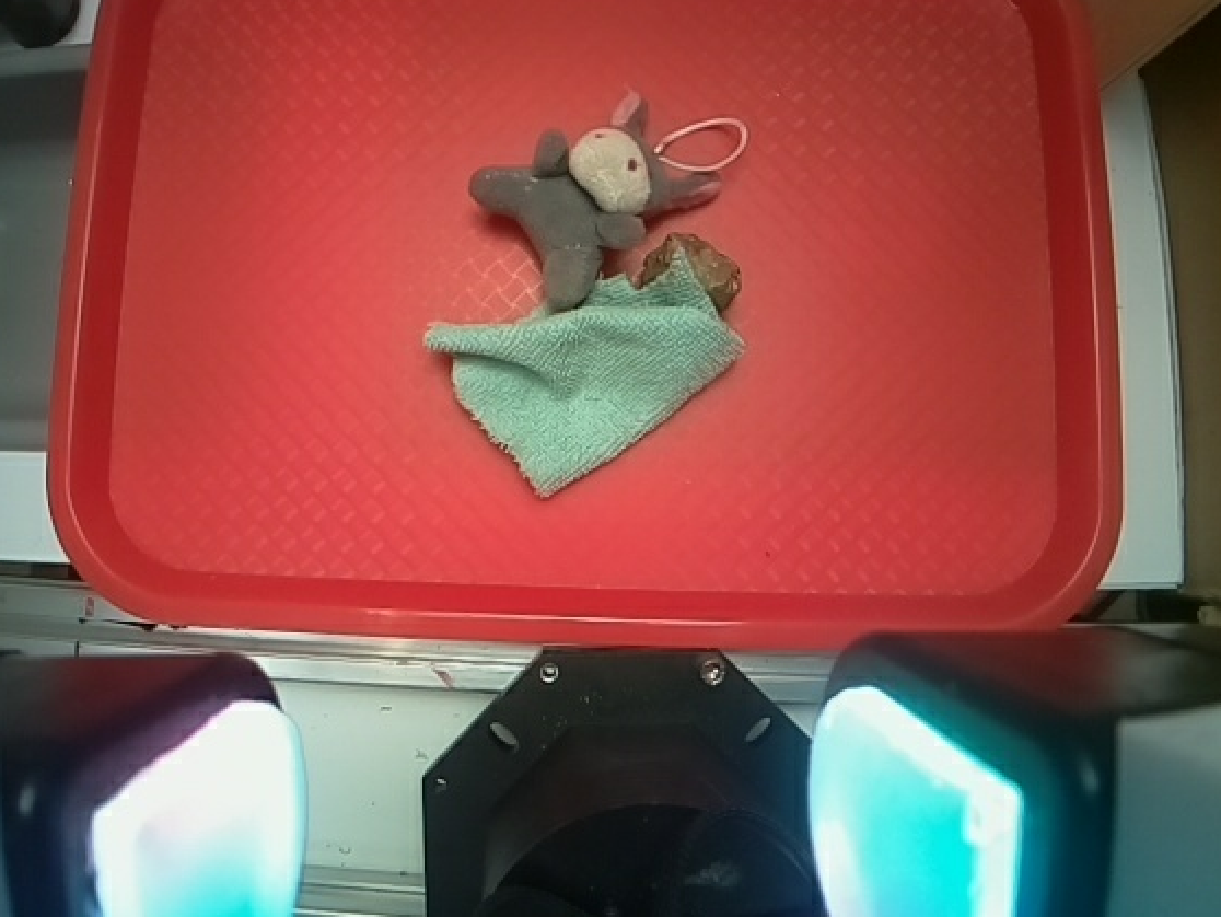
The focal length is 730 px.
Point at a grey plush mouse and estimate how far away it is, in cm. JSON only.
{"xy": [572, 204], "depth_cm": 25.7}
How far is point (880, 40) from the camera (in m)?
0.29
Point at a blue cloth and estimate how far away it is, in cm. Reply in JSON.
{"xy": [602, 375], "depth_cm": 26.9}
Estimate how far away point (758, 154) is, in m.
0.28
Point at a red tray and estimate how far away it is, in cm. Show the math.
Position in the image: (1090, 344)
Endpoints: (67, 270), (1113, 283)
Apparent span = √((1113 - 67)² + (283 - 270)²) = 1046 px
True span ≈ 41.2 cm
Distance = focal length × true span / apparent span = 730 × 41.2 / 1046 = 28.8 cm
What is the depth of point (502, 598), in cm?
27.2
